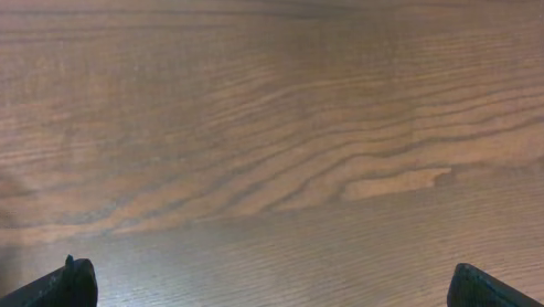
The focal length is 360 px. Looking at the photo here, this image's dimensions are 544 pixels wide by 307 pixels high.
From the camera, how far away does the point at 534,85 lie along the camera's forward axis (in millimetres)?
390

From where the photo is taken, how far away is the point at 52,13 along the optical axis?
0.35 metres

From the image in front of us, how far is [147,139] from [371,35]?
0.25 m

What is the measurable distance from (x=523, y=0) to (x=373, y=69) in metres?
0.20

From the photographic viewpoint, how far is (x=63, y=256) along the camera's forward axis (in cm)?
32.3

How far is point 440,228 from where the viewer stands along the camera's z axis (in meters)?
0.36

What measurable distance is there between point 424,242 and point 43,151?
0.38 m

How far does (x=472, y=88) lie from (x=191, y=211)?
1.049ft

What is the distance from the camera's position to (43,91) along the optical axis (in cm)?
34.0

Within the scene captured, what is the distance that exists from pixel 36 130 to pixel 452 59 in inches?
16.79

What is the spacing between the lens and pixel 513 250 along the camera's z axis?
36.4 centimetres

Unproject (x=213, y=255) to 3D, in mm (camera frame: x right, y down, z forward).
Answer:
(-55, 96, 336)

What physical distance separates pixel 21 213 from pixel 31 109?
9.7 centimetres

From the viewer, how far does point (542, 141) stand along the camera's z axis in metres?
0.38

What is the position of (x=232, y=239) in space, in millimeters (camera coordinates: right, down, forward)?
(-38, 81, 339)

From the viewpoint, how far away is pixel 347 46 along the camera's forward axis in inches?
14.74

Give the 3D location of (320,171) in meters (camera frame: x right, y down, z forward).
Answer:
(0.048, 0.018, 0.355)

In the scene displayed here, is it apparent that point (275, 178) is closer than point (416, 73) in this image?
Yes

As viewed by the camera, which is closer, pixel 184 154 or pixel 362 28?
pixel 184 154

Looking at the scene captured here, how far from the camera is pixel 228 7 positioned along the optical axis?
14.46 inches
